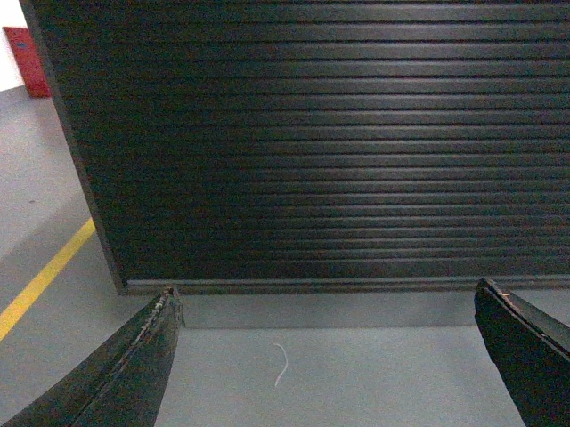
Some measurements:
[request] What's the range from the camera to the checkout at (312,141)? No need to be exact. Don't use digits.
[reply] fifty-five centimetres
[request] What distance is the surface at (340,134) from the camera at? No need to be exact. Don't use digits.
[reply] fifty-five centimetres
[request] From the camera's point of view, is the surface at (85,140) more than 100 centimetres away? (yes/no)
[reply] no
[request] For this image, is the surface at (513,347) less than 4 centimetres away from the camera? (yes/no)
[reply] no
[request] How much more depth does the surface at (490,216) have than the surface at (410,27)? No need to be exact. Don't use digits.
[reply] fifteen centimetres
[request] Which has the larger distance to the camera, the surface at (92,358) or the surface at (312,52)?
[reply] the surface at (312,52)
